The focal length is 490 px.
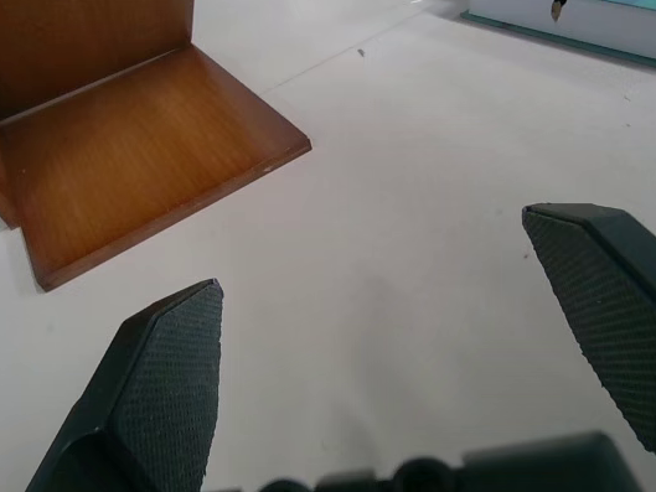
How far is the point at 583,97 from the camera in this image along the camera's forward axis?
284 mm

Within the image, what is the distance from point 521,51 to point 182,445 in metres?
0.326

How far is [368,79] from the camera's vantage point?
0.296 metres

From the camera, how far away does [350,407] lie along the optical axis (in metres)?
0.161

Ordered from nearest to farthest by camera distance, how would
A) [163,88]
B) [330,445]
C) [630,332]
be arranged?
[630,332] → [330,445] → [163,88]

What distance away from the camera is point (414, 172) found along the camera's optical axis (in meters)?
0.240

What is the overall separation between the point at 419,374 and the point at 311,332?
4.1cm

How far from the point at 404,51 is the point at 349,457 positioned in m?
0.259

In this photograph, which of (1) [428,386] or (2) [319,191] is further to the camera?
(2) [319,191]

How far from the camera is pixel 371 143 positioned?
0.840 feet

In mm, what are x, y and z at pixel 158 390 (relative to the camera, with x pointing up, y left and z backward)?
(-22, 26, -74)

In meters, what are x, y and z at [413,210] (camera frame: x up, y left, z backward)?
(0.016, -0.039, -0.223)

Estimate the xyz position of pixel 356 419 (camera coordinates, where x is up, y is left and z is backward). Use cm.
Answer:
(-5.6, -0.9, -15.9)

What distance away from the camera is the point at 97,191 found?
0.257 meters

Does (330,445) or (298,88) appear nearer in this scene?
(330,445)

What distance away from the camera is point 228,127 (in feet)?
0.928

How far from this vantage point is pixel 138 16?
30.8cm

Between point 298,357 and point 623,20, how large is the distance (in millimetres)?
280

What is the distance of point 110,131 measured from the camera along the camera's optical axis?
0.288 meters

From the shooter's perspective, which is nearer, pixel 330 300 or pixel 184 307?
pixel 184 307

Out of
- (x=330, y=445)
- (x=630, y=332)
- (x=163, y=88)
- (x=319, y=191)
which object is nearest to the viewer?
(x=630, y=332)

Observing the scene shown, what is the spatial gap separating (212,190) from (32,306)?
9.7 cm

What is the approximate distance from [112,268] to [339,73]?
0.176 m
